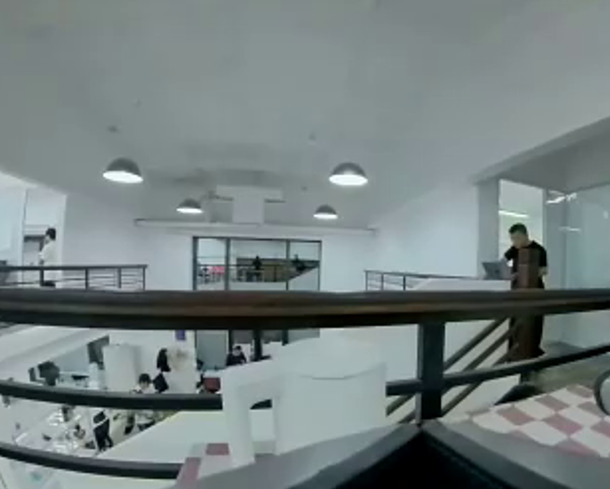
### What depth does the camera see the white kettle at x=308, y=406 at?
0.29 m

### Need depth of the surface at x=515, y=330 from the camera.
2.16 m

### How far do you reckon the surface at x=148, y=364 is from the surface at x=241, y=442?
7.83 m

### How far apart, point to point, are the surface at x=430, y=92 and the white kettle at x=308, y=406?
4.26 m

